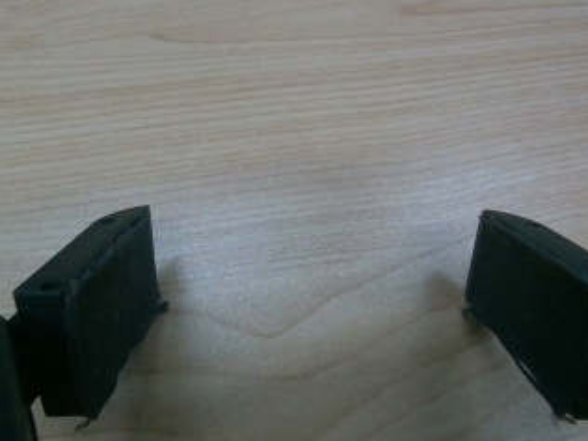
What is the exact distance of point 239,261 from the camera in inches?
4.13

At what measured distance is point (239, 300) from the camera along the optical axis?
0.100 metres

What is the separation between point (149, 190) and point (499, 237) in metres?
0.089

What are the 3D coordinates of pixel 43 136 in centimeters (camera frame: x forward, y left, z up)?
(12.1, 7.7, 2.6)

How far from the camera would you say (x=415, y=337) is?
0.322 ft

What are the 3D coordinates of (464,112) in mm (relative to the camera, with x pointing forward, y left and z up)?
(131, -54, 34)

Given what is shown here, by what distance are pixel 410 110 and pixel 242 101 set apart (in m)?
0.054

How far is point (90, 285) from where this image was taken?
62mm

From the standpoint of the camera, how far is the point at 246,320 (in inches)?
3.86

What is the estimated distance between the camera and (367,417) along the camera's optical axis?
0.295 ft

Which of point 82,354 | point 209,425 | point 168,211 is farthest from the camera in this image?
point 168,211

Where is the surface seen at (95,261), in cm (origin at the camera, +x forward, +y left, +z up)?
(6.5, 3.2, -0.7)

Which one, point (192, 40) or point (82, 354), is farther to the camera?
point (192, 40)

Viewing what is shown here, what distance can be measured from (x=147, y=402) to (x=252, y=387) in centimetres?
2.4

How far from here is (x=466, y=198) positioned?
0.116 m

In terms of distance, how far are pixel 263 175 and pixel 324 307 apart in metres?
0.042

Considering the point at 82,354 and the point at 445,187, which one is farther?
the point at 445,187

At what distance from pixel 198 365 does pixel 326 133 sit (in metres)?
0.076

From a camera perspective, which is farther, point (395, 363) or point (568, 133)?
point (568, 133)

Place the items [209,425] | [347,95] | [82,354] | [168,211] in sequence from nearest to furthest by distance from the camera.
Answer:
[82,354], [209,425], [168,211], [347,95]

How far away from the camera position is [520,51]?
145 millimetres

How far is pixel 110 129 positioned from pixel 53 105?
23 mm

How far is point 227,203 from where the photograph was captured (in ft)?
0.369
